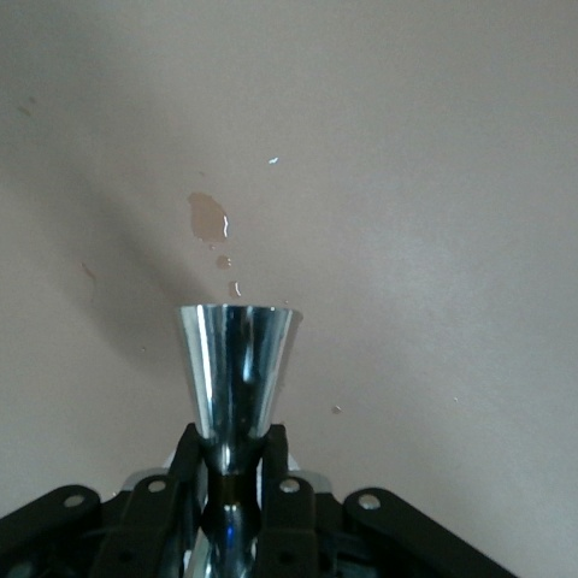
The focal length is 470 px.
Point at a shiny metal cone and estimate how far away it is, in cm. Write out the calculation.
Pixel: (237, 346)
Opposite edges: (240, 306), (240, 472)
Span in the image = 472 - 306 = 166 px
True span ≈ 5.0 cm
Depth = focal length · true span / span in the image = 470 · 5.0 / 166 = 14.2 cm
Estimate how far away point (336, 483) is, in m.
0.39
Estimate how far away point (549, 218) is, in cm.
30.6
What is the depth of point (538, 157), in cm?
29.1
